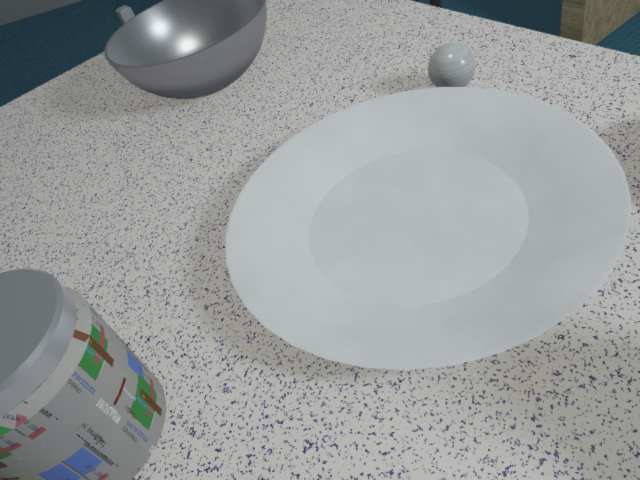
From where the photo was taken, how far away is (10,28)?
3.359m

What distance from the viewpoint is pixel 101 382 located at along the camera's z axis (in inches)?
10.16

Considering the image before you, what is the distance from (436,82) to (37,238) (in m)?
0.368

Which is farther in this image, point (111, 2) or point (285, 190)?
point (111, 2)

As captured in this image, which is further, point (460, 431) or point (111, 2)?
point (111, 2)

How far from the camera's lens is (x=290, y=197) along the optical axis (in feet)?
1.340

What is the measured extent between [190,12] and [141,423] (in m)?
0.502

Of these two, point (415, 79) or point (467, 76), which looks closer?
point (467, 76)

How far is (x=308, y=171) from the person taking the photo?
423mm

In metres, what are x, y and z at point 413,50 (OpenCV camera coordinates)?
(0.092, -0.186, 0.535)

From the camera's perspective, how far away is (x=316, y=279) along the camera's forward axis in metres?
0.352

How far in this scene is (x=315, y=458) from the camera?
27.7cm

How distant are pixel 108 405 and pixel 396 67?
397mm

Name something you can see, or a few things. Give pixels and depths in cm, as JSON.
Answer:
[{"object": "bowl", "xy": [186, 36], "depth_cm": 63.5}, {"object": "ball", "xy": [451, 65], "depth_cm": 44.0}]

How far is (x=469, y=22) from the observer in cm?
54.5

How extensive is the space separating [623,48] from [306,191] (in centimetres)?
163.1

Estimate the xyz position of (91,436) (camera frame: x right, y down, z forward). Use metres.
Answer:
(-0.108, 0.093, 0.257)

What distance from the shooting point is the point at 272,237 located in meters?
0.381
